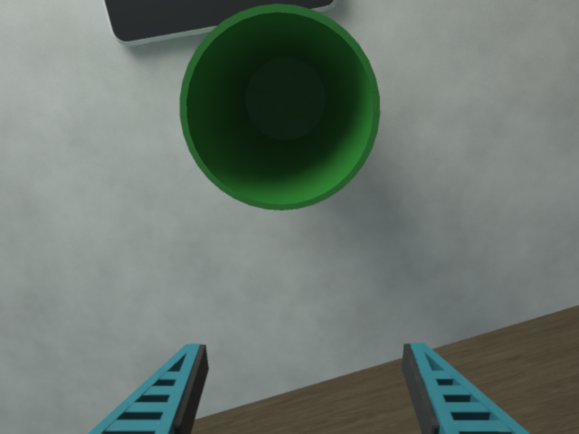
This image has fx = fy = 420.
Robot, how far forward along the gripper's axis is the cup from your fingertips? Approx. 0.218m
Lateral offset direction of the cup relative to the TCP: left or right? Left
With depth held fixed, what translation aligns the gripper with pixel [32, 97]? Left by 0.187m, up by 0.030m
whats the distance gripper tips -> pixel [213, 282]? Approx. 0.251m
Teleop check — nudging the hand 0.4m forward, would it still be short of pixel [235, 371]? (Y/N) N
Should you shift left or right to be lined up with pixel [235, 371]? Left
